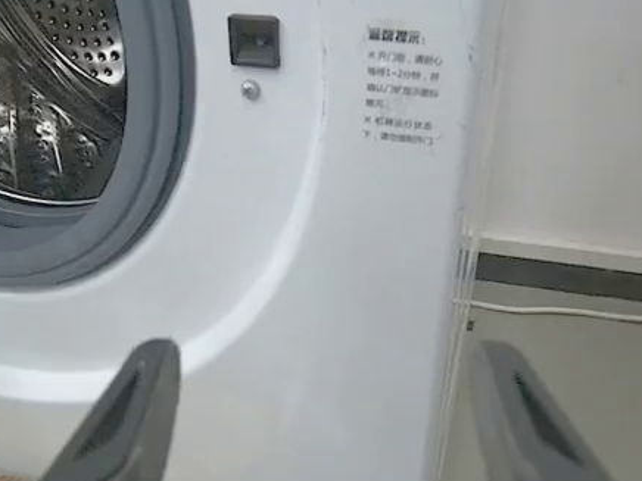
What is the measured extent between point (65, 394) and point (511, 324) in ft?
1.934

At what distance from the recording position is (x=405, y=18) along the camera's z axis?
282mm

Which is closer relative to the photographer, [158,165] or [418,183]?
[418,183]

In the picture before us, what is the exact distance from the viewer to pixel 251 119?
344mm

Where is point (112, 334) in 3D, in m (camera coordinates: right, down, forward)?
(-0.133, 0.060, 0.451)

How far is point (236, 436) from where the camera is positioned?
439mm

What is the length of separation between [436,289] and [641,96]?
0.568 m

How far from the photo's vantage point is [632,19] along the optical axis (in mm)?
761

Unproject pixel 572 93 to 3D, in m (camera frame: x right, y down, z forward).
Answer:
(0.274, -0.160, 0.817)

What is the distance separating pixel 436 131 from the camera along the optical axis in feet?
0.988

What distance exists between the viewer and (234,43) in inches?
12.80

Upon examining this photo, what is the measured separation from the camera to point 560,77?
2.665 feet

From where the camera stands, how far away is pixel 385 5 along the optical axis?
281 millimetres

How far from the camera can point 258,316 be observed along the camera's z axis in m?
0.379

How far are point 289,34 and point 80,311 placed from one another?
0.757 feet

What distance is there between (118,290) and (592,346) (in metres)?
0.630

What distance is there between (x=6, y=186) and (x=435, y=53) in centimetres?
39.5

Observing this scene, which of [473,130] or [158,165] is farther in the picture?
[158,165]

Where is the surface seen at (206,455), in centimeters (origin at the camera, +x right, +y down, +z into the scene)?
(-7.5, 14.0, 45.7)

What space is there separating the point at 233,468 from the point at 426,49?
29.8 centimetres
